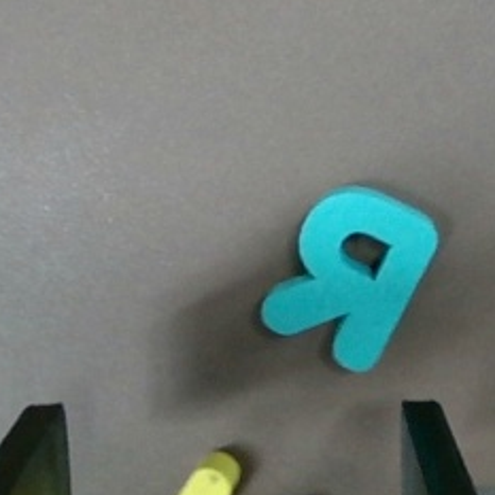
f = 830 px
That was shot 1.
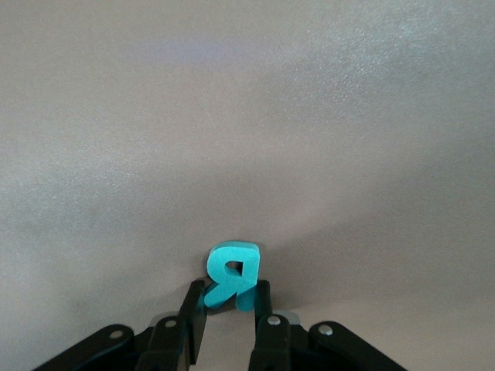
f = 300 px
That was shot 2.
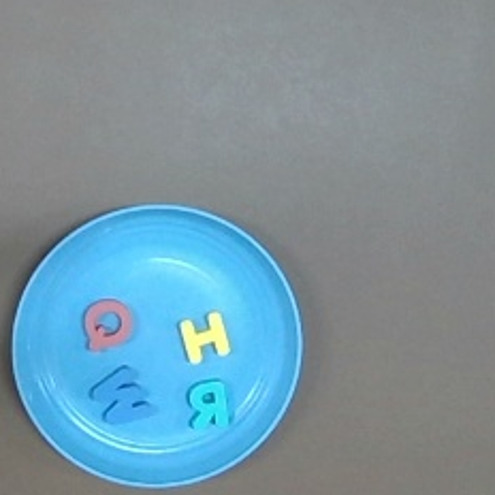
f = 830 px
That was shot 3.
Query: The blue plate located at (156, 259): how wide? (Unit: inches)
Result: 7.8 in
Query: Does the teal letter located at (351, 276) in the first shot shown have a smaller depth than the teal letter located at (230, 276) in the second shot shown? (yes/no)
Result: no
